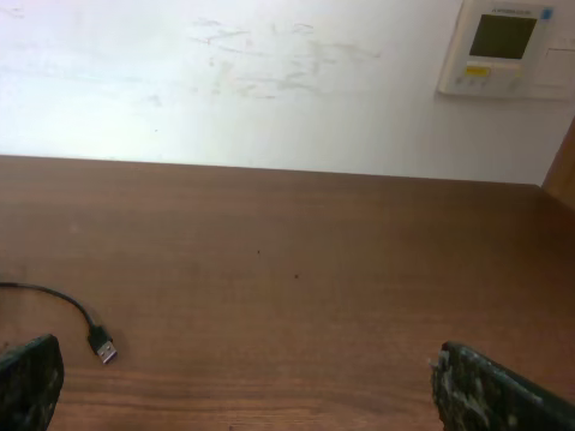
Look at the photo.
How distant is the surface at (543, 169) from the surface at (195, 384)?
I get 27.1 inches.

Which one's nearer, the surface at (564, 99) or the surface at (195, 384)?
The surface at (195, 384) is nearer.

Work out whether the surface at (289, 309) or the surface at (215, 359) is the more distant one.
Probably the surface at (289, 309).

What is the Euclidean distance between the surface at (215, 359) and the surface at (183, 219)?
8.3 inches or so.

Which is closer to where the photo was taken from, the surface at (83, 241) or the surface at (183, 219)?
The surface at (83, 241).

